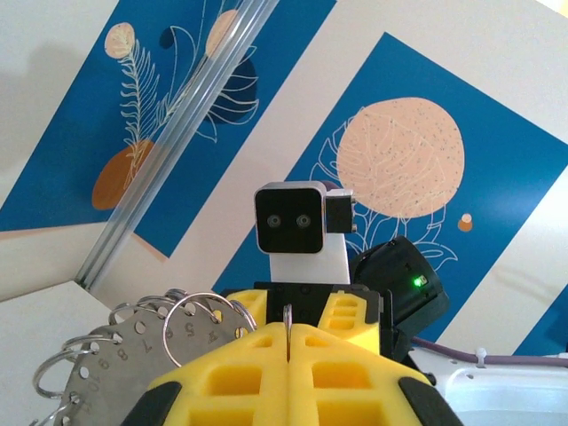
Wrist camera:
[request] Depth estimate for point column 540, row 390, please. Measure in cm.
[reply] 28.3 centimetres
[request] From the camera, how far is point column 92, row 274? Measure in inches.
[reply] 28.7 inches
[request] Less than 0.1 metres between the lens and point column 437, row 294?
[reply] no
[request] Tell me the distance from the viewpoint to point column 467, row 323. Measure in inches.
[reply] 25.9 inches
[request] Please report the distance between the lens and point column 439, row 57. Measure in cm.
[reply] 65.5 centimetres
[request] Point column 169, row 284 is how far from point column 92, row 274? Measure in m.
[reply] 0.164 metres
